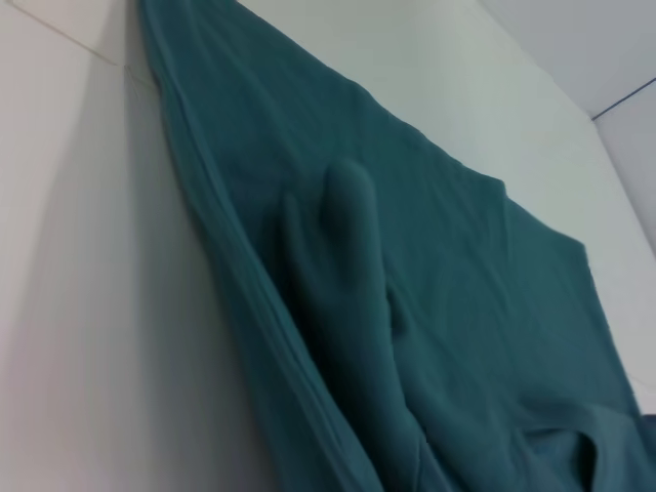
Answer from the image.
Question: Can you tell how far the surface at (274, 112) is from the camera?
[A] 83.5 cm
[B] 17.5 cm
[C] 38.3 cm
Answer: C

Question: Tell me the distance between the camera and the surface at (350, 67).
[A] 104.7 cm
[B] 11.7 cm
[C] 50.4 cm
[D] 24.3 cm
Answer: C

Question: Depth-wise, the surface at (342, 142) or the surface at (153, 78): which comes first?
[A] the surface at (342, 142)
[B] the surface at (153, 78)
Answer: B

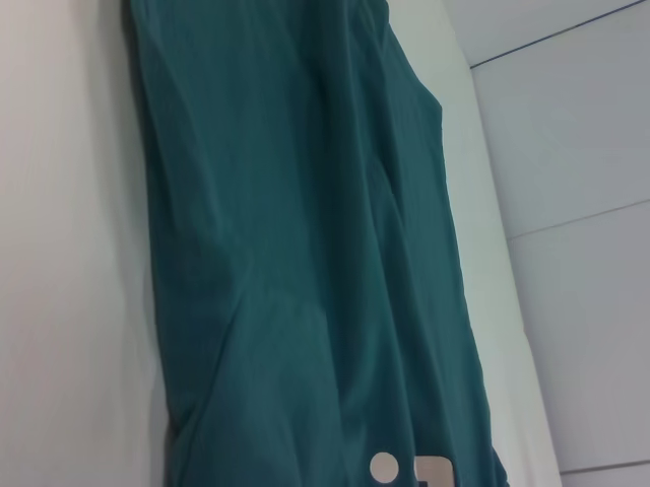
Question: Can you tell how far the surface at (323, 161) is from the camera?
[A] 60.8 cm
[B] 33.8 cm
[C] 109.3 cm
Answer: B

Question: Tell me the distance between the camera and the surface at (477, 103).
[A] 122.4 cm
[B] 210.5 cm
Answer: A

Question: Depth-wise, the surface at (198, 207) or the shirt at (306, 255): which comes first?
[A] the shirt at (306, 255)
[B] the surface at (198, 207)
Answer: B

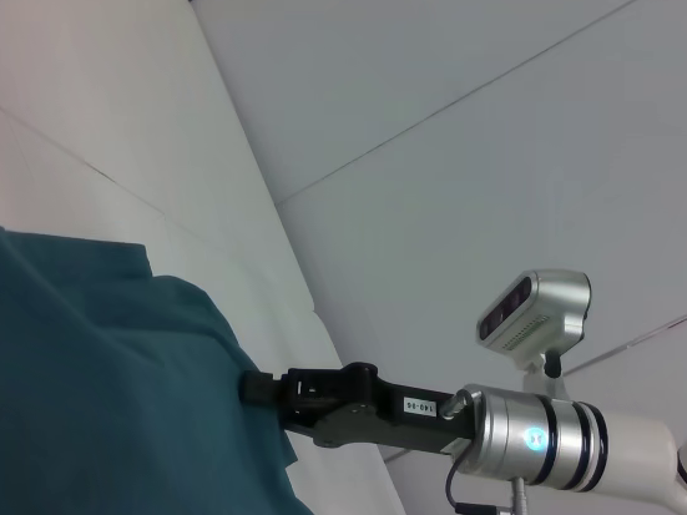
Question: Can you tell how far the table at (87, 116) is from the camera?
[A] 59.5 cm
[B] 42.4 cm
[C] 21.6 cm
[D] 30.3 cm
Answer: A

Question: Tell me the distance between the camera and the surface at (384, 238).
[A] 103.0 cm
[B] 171.8 cm
Answer: A

Question: Depth-wise, the surface at (178, 287) or the surface at (589, 76): which comes first?
[A] the surface at (589, 76)
[B] the surface at (178, 287)
Answer: B

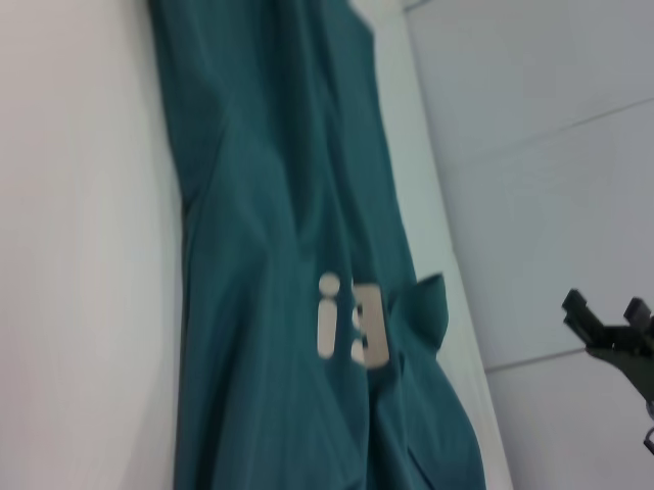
Question: Can you tell how far the shirt at (277, 204) is from the camera?
[A] 33.2 cm
[B] 20.0 cm
[C] 12.0 cm
[D] 55.2 cm
Answer: A

Question: Tell me the distance between the camera and the surface at (40, 236).
[A] 12.9 cm
[B] 8.5 cm
[C] 29.2 cm
[D] 19.4 cm
Answer: D

Question: Depth-wise, the surface at (20, 261) or the surface at (360, 253): which comes first?
[A] the surface at (20, 261)
[B] the surface at (360, 253)
Answer: A

